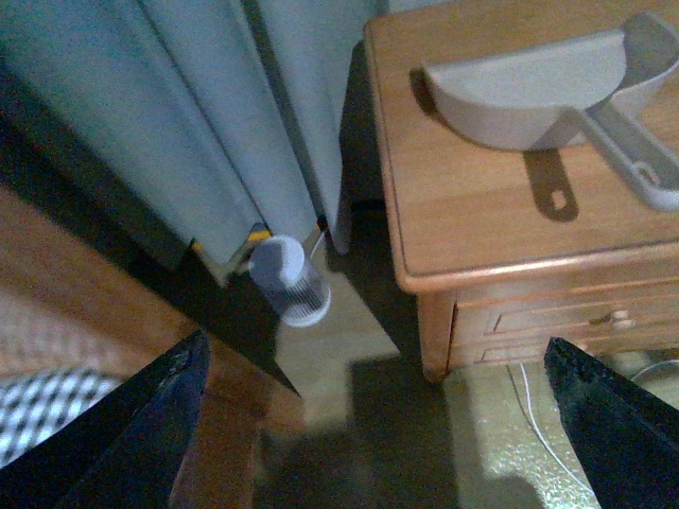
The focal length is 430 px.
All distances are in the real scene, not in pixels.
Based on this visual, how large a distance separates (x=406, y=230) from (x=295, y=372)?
0.57 meters

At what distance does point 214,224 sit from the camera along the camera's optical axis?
880 millimetres

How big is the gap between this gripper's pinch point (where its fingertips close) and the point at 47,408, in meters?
0.29

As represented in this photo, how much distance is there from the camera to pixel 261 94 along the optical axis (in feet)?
2.13

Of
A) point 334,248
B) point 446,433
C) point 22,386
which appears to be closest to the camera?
point 22,386

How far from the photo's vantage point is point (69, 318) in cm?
27.9

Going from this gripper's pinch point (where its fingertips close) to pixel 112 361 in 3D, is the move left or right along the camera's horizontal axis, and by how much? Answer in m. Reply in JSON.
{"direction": "left", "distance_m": 0.185}

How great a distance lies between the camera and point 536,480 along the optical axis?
2.231ft

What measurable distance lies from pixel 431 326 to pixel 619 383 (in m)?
0.41

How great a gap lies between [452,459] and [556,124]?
586 millimetres

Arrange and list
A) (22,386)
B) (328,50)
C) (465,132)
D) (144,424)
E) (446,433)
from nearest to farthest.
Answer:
(144,424) < (22,386) < (465,132) < (328,50) < (446,433)

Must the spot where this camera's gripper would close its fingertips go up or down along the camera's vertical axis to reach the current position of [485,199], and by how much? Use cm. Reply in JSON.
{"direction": "up", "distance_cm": 7.8}

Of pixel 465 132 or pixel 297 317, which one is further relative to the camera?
pixel 297 317

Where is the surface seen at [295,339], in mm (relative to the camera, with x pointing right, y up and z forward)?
(-94, -171, 916)

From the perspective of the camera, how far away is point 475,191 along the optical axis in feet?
1.31

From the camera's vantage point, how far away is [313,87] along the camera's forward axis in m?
0.61

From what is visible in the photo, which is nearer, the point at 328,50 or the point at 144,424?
the point at 144,424

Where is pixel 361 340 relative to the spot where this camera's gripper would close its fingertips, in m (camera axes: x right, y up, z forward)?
(0.038, -0.145, 0.776)

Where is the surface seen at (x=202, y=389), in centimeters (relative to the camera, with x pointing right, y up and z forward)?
(-3.1, -2.9, 9.4)

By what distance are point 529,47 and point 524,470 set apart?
24.89 inches

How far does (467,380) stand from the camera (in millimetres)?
783

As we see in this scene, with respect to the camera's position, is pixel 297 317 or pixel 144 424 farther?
pixel 297 317

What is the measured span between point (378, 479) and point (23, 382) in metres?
0.60

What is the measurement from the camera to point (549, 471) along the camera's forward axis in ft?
2.24

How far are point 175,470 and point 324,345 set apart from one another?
821mm

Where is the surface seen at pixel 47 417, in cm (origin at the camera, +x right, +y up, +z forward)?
(-20.0, -10.8, 28.8)

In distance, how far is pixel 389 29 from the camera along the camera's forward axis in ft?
1.83
